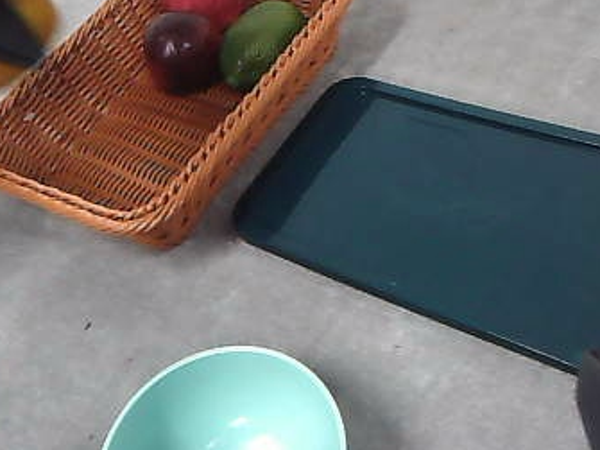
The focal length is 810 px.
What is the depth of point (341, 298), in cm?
48.8
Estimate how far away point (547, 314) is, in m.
0.445
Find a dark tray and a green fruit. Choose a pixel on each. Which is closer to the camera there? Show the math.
Dark tray: at (547, 239), depth ≈ 47.8 cm
Green fruit: at (257, 38), depth ≈ 58.1 cm
Depths: 47.8 < 58.1
Closer to the camera: dark tray
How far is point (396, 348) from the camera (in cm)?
45.7
